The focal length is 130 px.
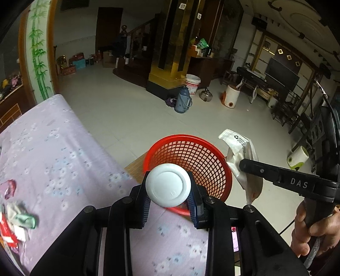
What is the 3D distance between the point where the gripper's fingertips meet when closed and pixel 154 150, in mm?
176

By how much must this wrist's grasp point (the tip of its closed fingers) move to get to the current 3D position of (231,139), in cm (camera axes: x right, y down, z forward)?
(8.6, -3.7, 3.6)

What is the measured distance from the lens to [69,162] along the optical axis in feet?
0.851

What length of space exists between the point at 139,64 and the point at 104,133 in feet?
6.252

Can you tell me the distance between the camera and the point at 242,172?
0.163 m

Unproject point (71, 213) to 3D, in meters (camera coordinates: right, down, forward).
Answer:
(-0.202, 0.149, 0.181)

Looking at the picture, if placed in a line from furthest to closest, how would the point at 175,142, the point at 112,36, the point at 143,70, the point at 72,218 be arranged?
the point at 112,36
the point at 143,70
the point at 175,142
the point at 72,218

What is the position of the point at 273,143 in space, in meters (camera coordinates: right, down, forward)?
(1.929, 0.042, 1.862)

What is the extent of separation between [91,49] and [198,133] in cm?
442.3

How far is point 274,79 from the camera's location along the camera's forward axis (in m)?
3.030

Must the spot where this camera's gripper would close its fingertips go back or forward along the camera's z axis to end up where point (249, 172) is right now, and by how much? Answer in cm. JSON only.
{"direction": "forward", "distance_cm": 1.9}

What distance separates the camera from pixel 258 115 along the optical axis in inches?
97.19

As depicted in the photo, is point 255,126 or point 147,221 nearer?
point 147,221

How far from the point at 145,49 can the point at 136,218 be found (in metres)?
3.437

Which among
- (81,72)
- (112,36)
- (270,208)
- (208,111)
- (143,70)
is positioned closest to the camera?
(270,208)

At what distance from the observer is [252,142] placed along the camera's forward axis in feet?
5.679

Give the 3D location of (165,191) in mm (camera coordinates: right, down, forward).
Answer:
(-2, 31, 78)

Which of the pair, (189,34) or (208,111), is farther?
(208,111)

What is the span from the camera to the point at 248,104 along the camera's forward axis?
2759mm

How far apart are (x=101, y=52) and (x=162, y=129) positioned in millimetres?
3827

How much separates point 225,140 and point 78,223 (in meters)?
0.181

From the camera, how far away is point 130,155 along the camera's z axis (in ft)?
4.026

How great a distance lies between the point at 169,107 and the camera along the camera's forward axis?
189.3cm

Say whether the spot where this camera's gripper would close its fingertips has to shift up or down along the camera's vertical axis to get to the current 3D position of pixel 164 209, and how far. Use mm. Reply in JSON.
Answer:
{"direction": "down", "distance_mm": 99}

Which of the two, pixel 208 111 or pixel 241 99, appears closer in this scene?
pixel 208 111

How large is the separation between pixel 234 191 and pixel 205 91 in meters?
1.789

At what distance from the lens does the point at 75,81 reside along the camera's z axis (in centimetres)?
219.4
